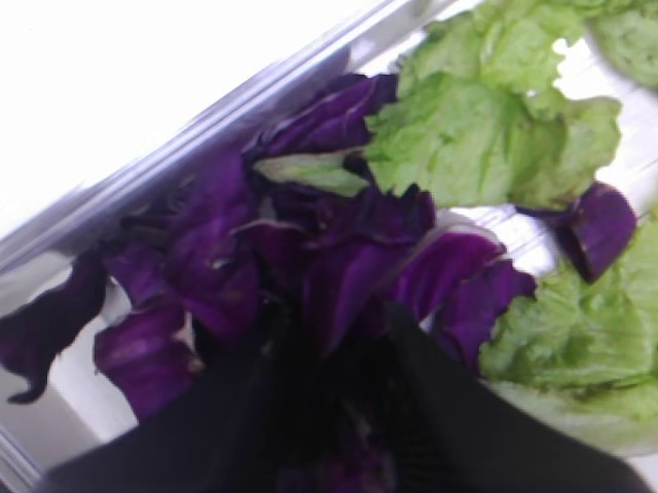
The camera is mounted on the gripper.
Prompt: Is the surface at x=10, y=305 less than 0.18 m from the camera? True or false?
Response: true

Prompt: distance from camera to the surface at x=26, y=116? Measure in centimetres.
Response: 13.0 cm

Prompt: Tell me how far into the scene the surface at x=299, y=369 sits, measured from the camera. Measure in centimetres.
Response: 10.8 cm

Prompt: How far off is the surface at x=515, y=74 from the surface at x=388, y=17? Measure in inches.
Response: 1.3 in

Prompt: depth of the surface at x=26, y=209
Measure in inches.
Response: 5.3 in

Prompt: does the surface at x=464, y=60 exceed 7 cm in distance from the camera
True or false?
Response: true

